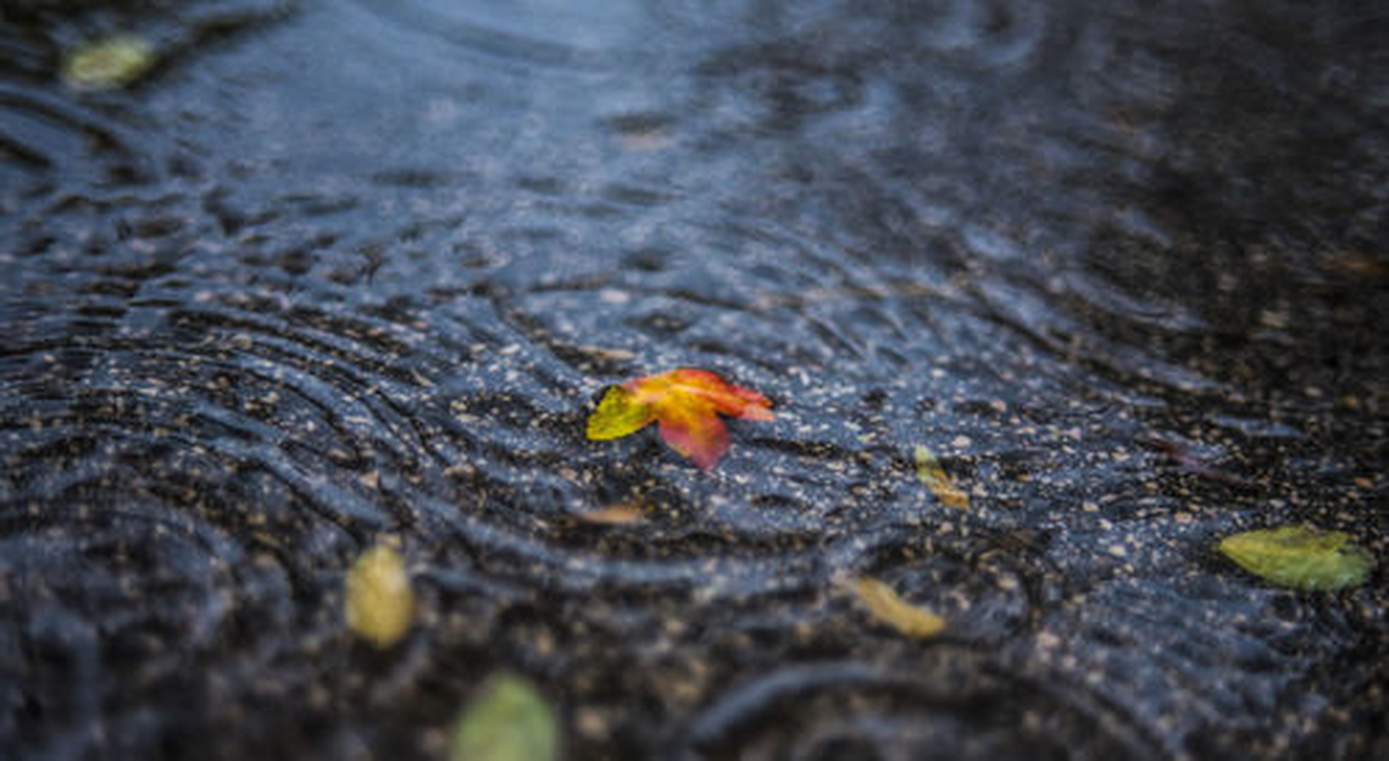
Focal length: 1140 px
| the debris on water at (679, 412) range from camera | 45.4 cm |
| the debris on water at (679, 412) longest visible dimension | 7.0 cm |
